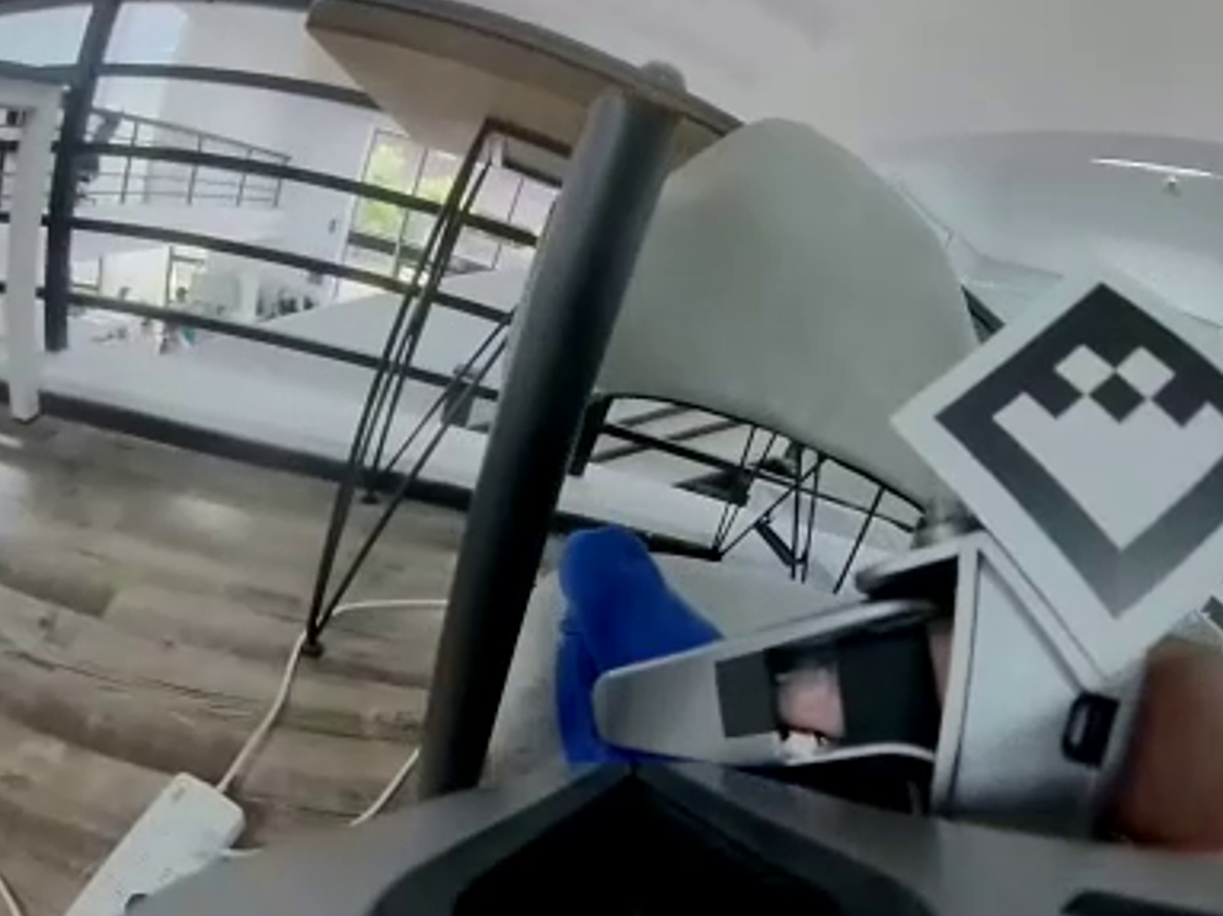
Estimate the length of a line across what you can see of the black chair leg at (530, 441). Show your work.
Real size ≈ 1.6 cm
Opposite edges: (492, 429), (568, 453)
Apparent size = √((568 − 492)² + (453 − 429)²) = 80 px
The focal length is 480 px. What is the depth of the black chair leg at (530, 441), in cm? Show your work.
Distance from the camera = focal length × real size / apparent size = 480 × 1.6 / 80 = 9.6 cm
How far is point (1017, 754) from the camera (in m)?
0.060
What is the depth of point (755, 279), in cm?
33.9
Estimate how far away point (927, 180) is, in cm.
273.7
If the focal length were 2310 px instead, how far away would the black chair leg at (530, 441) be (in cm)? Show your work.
Distance from the camera = focal length × real size / apparent size = 2310 × 1.6 / 80 = 46.2 cm
